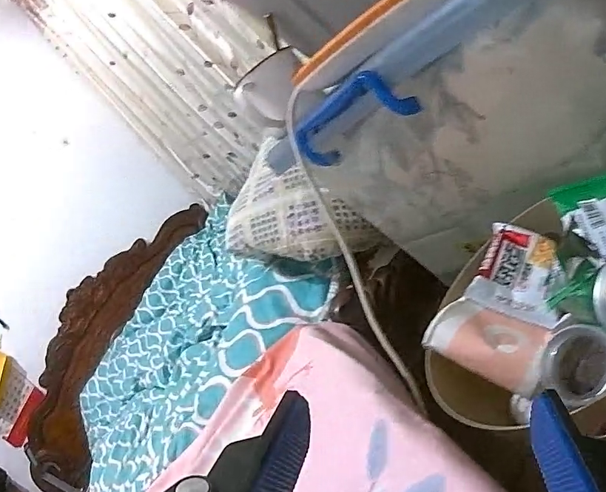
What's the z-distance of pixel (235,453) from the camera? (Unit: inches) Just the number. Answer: 3.6
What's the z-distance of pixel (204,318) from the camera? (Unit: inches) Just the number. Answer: 50.2
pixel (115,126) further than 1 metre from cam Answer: yep
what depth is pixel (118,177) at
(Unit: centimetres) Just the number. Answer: 248.2
